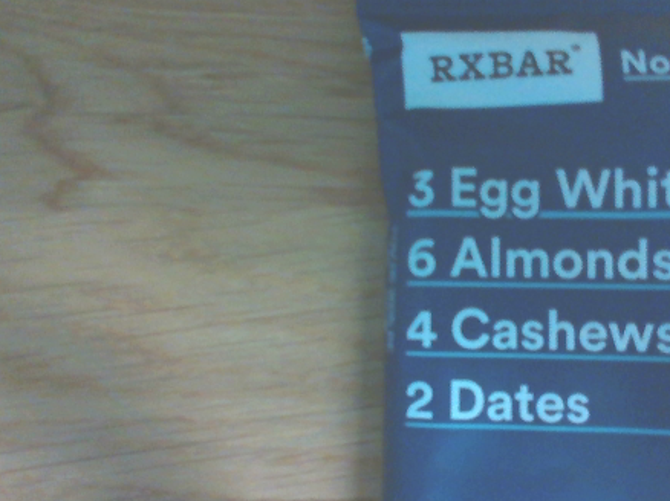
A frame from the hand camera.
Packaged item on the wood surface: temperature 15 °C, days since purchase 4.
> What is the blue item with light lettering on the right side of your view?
It is a wrapped RXBAR snack bar.
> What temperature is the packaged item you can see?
The packaged item is at 15 °C.
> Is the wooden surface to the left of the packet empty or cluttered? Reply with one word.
Empty
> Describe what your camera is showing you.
A blue RXBAR wrapper listing ingredients such as almonds, cashews and dates lies on a light wood-grain surface, partly cut off at the right.
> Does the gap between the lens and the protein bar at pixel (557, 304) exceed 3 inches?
Yes.
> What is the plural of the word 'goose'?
Geese
